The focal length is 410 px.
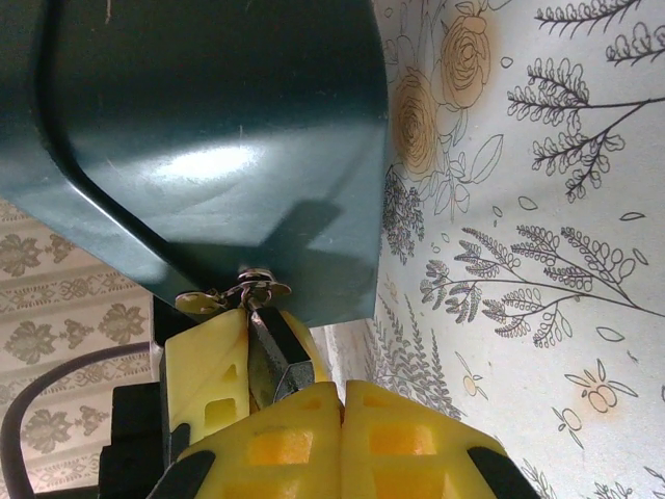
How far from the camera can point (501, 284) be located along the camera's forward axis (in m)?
0.12

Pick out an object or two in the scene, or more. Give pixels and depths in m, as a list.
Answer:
- dark box [208, 135]: 0.077 m

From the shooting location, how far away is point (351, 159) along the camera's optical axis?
0.09 m

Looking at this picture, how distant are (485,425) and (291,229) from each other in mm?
107

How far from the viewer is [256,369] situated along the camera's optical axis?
0.414ft

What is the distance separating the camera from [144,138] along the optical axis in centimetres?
7.5

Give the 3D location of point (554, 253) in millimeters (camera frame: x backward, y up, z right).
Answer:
(-101, -1, 55)

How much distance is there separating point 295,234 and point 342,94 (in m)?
0.04

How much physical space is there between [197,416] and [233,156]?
0.09m

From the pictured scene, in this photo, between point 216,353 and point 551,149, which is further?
point 216,353

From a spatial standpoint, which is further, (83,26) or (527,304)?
(527,304)

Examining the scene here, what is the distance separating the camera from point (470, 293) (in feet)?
0.47

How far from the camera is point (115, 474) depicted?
157mm

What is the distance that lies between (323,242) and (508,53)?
0.07 meters

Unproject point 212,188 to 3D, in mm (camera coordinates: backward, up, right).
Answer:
(-88, 13, -27)

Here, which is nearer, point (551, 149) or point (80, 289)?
point (551, 149)

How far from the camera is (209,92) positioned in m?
0.07

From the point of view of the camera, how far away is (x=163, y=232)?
9.9 centimetres
